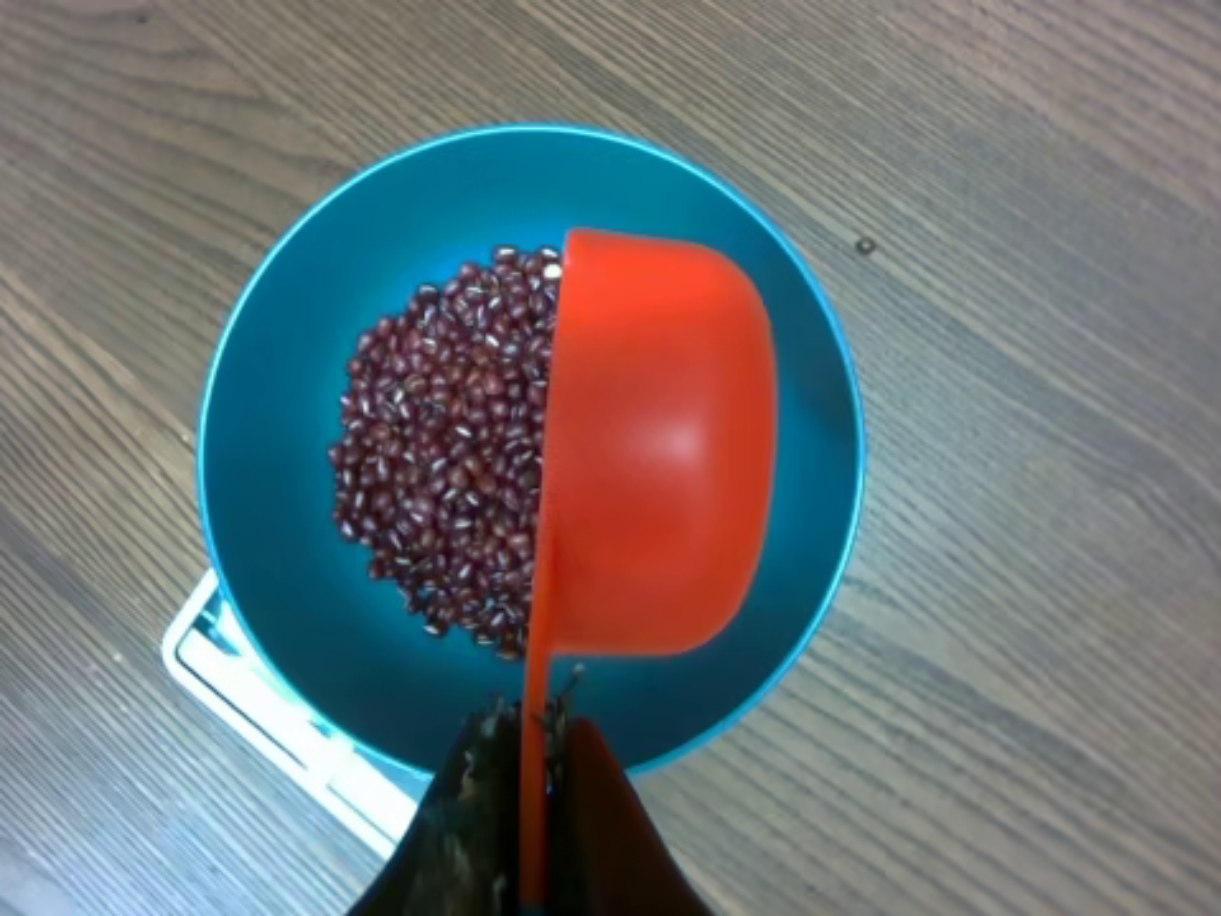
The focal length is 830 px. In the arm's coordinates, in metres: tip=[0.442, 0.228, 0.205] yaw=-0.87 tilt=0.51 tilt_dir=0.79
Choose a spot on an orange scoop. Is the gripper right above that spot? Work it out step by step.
Orange scoop: pixel (657, 431)
Spot straight below the gripper: (584, 594)
Offset right in the picture ≈ 0.012 m
Offset up in the picture ≈ 0.038 m
Picture right, in the arm's axes = (cos(yaw), sin(yaw)) = (cos(-0.87), sin(-0.87)) = (0.645, -0.764)
Picture up, in the arm's axes = (-sin(yaw), cos(yaw)) = (0.764, 0.645)
Move = offset right * picture right + offset up * picture up = 0.012 * (0.645, -0.764) + 0.038 * (0.764, 0.645) = (0.037, 0.015) m
Goal = tip + move = (0.442, 0.228) + (0.037, 0.015) = (0.479, 0.243) m
Distance to move = sqrt(0.037^2 + 0.015^2) = 0.040 m
Lined up (within 0.02 m)? 0.040 >= 0.02, so no
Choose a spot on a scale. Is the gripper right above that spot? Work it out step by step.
Scale: pixel (370, 792)
Spot straight below the gripper: (584, 594)
Offset right in the picture ≈ -0.074 m
Offset up in the picture ≈ -0.068 m
Picture right, in the arm's axes = (cos(yaw), sin(yaw)) = (cos(-0.87), sin(-0.87)) = (0.645, -0.764)
Picture up, in the arm's axes = (-sin(yaw), cos(yaw)) = (0.764, 0.645)
Move = offset right * picture right + offset up * picture up = -0.074 * (0.645, -0.764) + (-0.068) * (0.764, 0.645) = (-0.100, 0.013) m
Goal = tip + move = (0.442, 0.228) + (-0.100, 0.013) = (0.342, 0.241) m
Distance to move = sqrt((-0.100)^2 + 0.013^2) = 0.101 m
Lined up (within 0.02 m)? 0.101 >= 0.02, so no
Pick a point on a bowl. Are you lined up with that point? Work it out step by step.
Bowl: pixel (494, 187)
Spot straight below the gripper: (584, 594)
Offset right in the picture ≈ -0.024 m
Offset up in the picture ≈ 0.119 m
Picture right, in the arm's axes = (cos(yaw), sin(yaw)) = (cos(-0.87), sin(-0.87)) = (0.645, -0.764)
Picture up, in the arm's axes = (-sin(yaw), cos(yaw)) = (0.764, 0.645)
Move = offset right * picture right + offset up * picture up = -0.024 * (0.645, -0.764) + 0.119 * (0.764, 0.645) = (0.075, 0.095) m
Goal = tip + move = (0.442, 0.228) + (0.075, 0.095) = (0.517, 0.323) m
Distance to move = sqrt(0.075^2 + 0.095^2) = 0.121 m
Lined up (within 0.02 m)? 0.121 >= 0.02, so no
